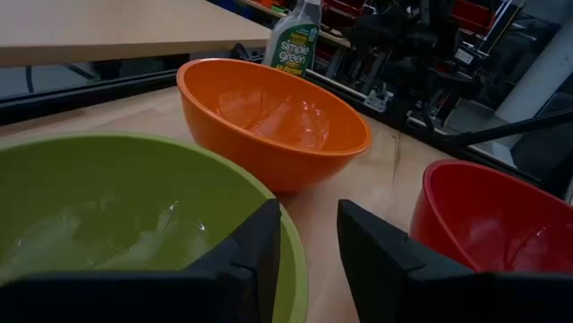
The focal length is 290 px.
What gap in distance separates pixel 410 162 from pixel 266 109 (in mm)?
313

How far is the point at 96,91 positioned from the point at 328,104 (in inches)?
11.92

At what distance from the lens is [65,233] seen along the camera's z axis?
18.7cm

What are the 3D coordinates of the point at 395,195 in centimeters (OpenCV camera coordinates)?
(16.0, 4.6, 43.4)

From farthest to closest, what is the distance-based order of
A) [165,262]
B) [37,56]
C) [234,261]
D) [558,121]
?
[558,121] → [37,56] → [165,262] → [234,261]

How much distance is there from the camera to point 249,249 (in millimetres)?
67

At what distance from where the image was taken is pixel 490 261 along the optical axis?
29.8cm

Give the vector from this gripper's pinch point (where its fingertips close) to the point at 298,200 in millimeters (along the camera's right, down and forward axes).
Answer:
(2, 24, 236)

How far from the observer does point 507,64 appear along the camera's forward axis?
161.38 inches

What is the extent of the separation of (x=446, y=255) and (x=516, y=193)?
0.728 ft

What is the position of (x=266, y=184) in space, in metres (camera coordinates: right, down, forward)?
(-0.022, 0.020, 0.290)

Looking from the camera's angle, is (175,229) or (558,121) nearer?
(175,229)

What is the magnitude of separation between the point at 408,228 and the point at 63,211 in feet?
1.174

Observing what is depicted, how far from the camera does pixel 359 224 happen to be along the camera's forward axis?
0.275 feet

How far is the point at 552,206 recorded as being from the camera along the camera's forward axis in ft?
1.047

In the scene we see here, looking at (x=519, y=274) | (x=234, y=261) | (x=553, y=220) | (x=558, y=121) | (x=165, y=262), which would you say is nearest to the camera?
(x=519, y=274)

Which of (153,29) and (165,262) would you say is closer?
(165,262)

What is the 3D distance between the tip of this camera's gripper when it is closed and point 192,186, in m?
0.139

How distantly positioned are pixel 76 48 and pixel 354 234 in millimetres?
492

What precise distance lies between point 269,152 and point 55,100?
261mm

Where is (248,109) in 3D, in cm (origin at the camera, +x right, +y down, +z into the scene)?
(-5.7, -7.7, 40.9)

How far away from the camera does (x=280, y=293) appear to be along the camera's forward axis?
15.1cm

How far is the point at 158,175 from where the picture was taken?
218 mm

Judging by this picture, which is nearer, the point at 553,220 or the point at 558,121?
the point at 553,220

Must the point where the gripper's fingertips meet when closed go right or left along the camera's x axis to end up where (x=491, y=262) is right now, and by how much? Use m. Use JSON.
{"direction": "right", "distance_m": 0.201}

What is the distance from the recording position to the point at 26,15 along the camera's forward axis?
426mm

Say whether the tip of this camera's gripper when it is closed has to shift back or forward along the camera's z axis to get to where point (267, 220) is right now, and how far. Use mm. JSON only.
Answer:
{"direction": "back", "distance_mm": 24}
